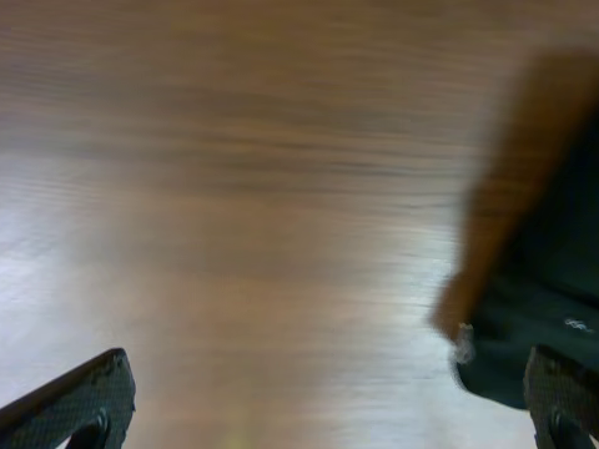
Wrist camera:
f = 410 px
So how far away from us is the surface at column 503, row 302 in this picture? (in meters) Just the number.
0.190
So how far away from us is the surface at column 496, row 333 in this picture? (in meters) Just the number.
0.199
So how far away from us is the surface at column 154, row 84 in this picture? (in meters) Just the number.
0.159
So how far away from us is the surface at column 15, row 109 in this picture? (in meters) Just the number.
0.163
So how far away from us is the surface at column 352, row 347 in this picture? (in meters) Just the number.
0.242
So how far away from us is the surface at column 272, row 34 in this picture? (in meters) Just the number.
0.151
